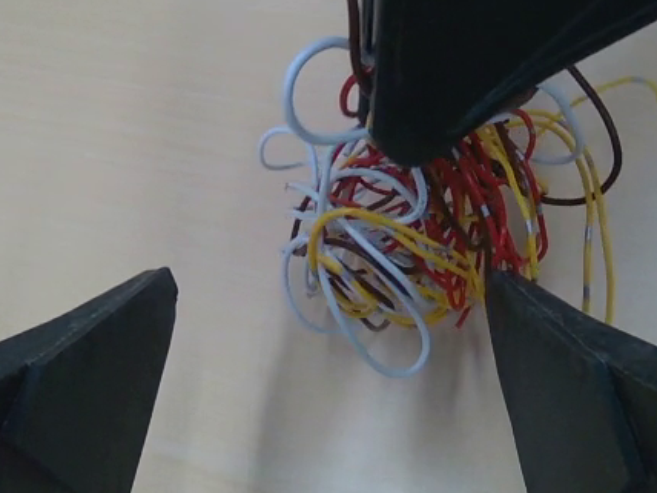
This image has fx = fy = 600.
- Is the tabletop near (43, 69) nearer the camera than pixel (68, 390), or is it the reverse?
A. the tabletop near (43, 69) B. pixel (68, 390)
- B
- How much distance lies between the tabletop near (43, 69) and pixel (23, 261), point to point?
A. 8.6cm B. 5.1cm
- A
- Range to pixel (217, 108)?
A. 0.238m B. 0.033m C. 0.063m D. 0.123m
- A
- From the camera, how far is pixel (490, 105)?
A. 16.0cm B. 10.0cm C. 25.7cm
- B
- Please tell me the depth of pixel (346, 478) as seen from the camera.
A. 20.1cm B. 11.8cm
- A
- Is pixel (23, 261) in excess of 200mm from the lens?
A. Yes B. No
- A
